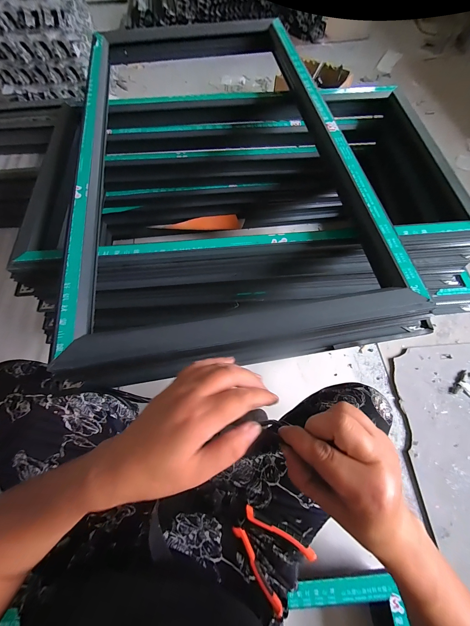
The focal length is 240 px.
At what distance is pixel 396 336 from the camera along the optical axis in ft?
1.213

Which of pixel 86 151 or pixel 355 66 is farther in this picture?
pixel 355 66

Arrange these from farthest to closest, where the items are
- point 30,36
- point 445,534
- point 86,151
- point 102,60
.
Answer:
point 30,36 > point 445,534 > point 102,60 > point 86,151

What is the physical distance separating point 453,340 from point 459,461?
42.4cm

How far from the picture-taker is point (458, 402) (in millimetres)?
840

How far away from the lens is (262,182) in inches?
34.86

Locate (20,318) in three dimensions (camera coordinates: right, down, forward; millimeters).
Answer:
(-935, 21, 1041)

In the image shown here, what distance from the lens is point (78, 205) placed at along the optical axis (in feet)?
1.328

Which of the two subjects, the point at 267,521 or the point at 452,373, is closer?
the point at 267,521

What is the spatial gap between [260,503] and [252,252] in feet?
1.455

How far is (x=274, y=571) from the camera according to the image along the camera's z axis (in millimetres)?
374

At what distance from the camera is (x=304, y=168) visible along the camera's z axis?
0.813 metres

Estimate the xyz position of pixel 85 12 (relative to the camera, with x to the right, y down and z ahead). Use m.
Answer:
(-0.780, -1.564, 1.241)

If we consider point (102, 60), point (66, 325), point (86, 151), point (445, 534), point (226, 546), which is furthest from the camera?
point (445, 534)

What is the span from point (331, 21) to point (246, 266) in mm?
2610

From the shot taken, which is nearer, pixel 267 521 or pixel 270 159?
pixel 267 521

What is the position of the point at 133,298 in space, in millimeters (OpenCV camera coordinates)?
(-233, -34, 549)

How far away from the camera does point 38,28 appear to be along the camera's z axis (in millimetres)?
1108

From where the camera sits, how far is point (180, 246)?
0.450 m

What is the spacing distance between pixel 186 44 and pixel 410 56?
2039mm

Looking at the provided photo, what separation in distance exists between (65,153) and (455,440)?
141.2 centimetres

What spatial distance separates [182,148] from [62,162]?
1.095 feet

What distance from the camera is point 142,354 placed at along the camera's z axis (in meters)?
0.316
